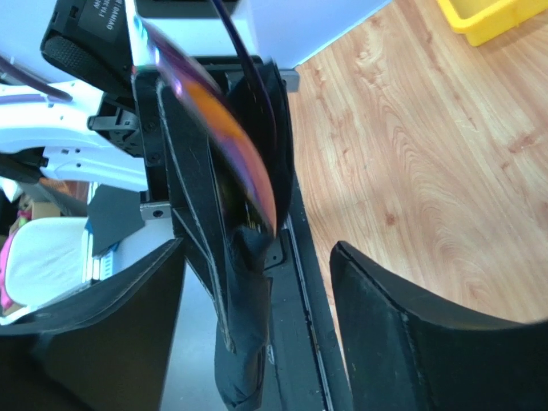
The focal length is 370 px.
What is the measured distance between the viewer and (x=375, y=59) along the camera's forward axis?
1.912 feet

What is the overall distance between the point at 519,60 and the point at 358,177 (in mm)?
238

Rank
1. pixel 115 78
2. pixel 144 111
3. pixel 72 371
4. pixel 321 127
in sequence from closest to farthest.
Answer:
pixel 72 371 < pixel 144 111 < pixel 115 78 < pixel 321 127

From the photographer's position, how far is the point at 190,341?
2.043 feet

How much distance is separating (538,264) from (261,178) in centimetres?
36.0

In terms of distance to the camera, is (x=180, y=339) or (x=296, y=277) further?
(x=180, y=339)

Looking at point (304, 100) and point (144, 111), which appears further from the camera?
point (304, 100)

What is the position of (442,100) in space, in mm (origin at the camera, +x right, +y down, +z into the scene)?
(224, -140, 498)

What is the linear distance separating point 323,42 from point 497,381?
691 mm

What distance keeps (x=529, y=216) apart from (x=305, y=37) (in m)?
0.452

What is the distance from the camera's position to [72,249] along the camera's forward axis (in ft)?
4.520

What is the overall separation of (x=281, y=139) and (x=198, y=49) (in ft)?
0.196

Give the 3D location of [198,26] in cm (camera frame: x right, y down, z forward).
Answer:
(-3.6, -8.4, 17.1)

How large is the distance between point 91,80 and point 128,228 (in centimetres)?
65.3

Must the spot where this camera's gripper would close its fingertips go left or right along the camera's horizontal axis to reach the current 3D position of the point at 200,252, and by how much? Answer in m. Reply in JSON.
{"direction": "left", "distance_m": 0.033}

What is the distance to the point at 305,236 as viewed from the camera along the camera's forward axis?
1.834ft

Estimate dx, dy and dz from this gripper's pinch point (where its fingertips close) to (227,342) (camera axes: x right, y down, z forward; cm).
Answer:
(-1.4, 4.7, 2.2)

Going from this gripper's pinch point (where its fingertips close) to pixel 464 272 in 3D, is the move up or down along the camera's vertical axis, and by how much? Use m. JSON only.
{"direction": "down", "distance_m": 0.058}

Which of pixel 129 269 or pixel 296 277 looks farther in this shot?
pixel 296 277

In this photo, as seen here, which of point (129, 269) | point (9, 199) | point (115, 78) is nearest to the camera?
point (129, 269)

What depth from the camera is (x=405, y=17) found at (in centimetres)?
57.5

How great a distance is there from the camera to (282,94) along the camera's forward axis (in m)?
0.174

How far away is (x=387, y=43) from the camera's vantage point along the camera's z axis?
57.9cm

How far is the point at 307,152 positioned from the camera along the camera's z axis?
60.7 cm

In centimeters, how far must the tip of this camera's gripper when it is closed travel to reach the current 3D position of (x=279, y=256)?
41.9

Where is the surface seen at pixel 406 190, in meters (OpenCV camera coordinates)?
(0.173, -0.020, 0.490)

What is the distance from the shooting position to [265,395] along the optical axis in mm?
509
